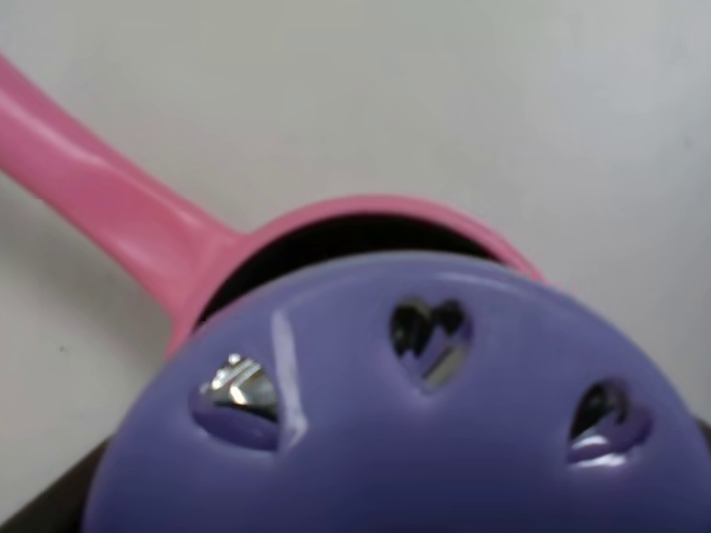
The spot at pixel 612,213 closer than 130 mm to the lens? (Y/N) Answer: N.
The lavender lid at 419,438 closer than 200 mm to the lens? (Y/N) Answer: Y.
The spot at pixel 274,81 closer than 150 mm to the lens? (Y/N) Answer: N.
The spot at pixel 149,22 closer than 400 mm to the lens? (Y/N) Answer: Y.
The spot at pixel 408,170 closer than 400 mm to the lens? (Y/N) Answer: Y.
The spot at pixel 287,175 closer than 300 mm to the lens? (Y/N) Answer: Y.
